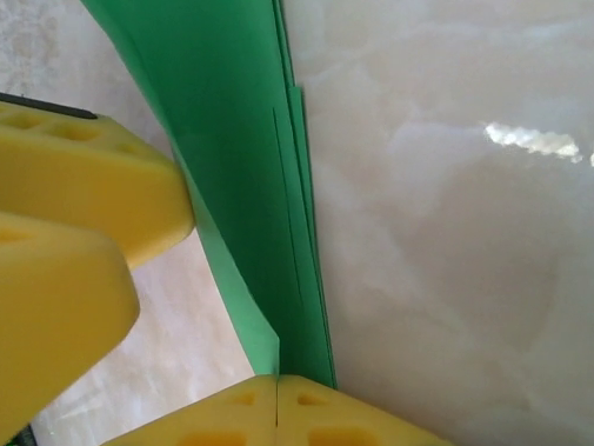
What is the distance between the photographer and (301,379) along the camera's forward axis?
0.087 m

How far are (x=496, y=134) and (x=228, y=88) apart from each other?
0.057m

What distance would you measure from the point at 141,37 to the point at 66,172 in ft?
0.143

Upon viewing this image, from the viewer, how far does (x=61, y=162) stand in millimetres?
82

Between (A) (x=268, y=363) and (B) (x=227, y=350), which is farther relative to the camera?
(B) (x=227, y=350)

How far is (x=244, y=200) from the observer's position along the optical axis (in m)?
0.098

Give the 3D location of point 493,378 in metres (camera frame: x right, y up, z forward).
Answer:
(0.028, -0.022, 0.066)

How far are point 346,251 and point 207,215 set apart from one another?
0.034m

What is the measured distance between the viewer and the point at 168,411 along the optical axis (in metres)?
0.151

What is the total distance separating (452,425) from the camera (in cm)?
7.2

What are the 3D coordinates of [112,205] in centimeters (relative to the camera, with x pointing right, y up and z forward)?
(-3.5, 0.3, 8.6)

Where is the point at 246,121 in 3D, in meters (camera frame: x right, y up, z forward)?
(-0.011, 0.021, 0.096)

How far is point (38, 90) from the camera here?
249 mm

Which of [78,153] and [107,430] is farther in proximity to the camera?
[107,430]

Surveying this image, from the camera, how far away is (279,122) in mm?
92

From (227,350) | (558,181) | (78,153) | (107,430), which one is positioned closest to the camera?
(558,181)

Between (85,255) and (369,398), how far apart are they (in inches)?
2.16

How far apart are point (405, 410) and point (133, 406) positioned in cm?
13.4

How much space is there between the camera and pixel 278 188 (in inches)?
3.67

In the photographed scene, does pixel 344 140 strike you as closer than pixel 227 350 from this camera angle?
Yes

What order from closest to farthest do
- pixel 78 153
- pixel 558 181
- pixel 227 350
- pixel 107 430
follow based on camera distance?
pixel 558 181 → pixel 78 153 → pixel 227 350 → pixel 107 430

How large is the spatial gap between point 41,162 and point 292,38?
5.3cm

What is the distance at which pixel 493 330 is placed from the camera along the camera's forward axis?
66 mm
